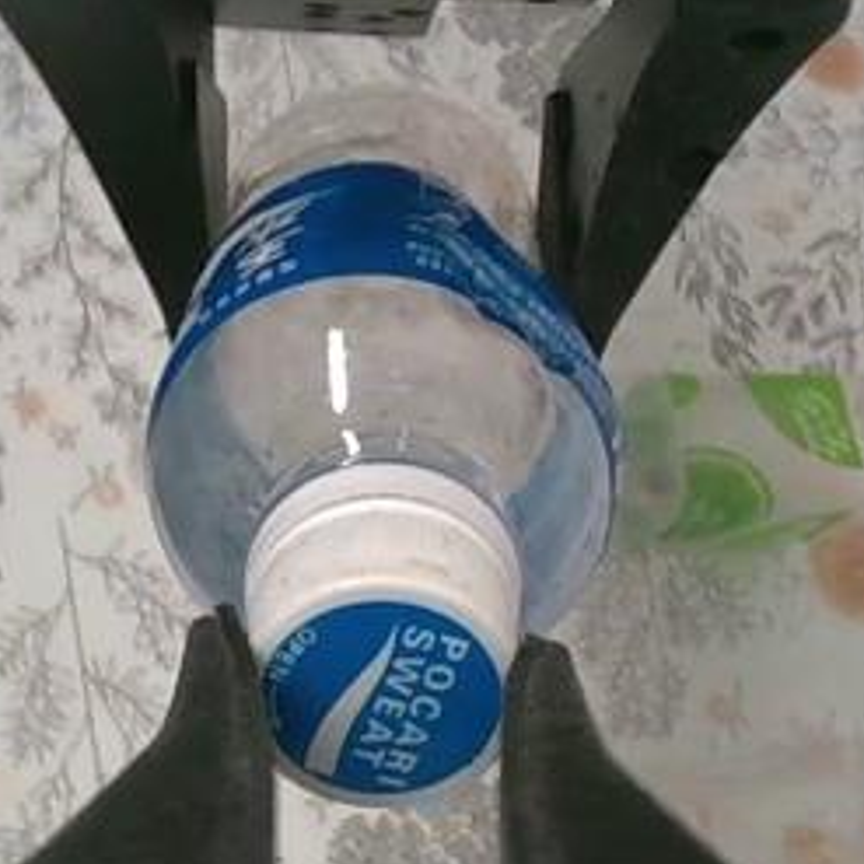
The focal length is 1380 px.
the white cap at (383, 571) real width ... 1.0 in.
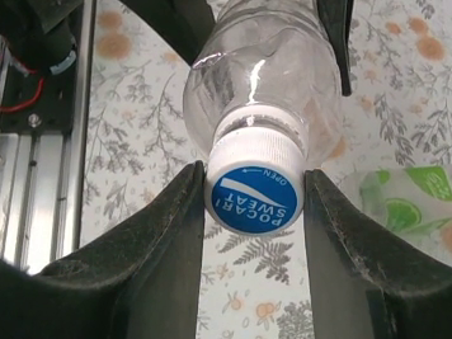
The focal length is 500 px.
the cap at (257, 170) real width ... 1.1 in.
